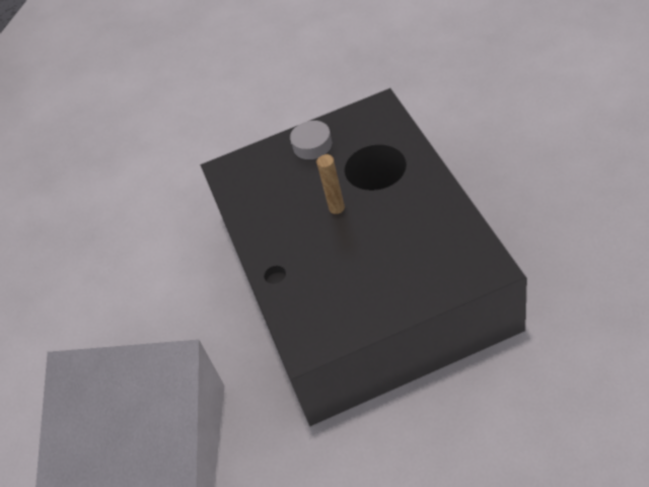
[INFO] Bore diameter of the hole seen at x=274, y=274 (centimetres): 0.8
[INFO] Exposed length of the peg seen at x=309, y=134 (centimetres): 0.6
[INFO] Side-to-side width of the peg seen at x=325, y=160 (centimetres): 0.6
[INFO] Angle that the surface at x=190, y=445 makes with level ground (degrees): 17
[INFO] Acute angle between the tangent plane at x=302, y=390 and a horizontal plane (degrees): 90
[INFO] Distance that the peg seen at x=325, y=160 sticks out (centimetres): 2.6
